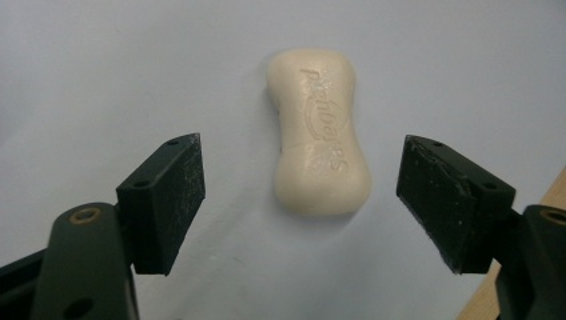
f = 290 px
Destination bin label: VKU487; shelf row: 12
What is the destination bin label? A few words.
VKU487
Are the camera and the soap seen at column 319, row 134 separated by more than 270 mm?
No
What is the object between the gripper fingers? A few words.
A bar of soap
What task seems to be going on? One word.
Grasping
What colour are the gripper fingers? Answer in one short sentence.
The gripper fingers are black.
